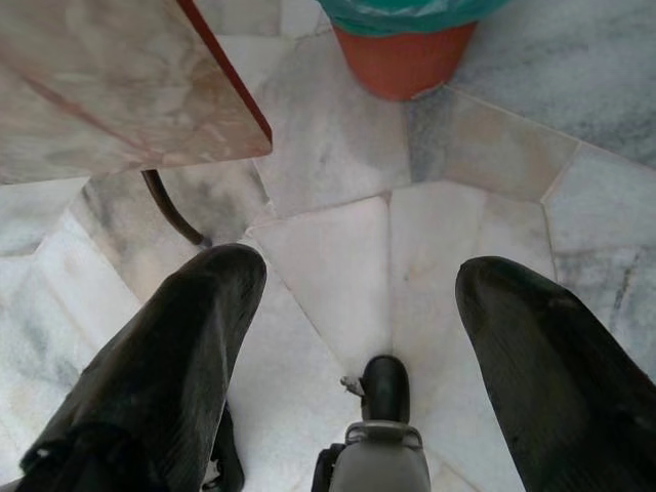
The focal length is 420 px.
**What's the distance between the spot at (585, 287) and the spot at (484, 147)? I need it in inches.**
10.5

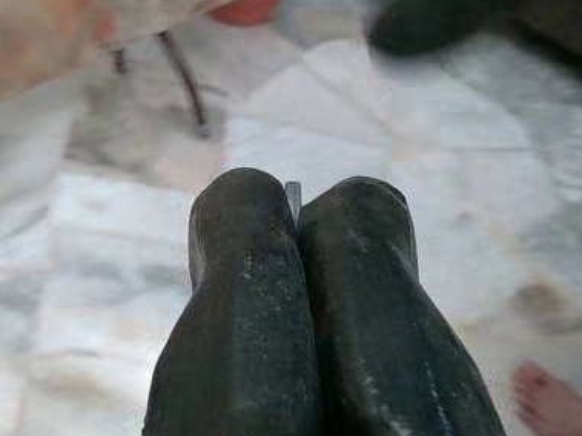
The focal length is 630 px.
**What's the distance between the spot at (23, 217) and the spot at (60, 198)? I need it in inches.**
2.8

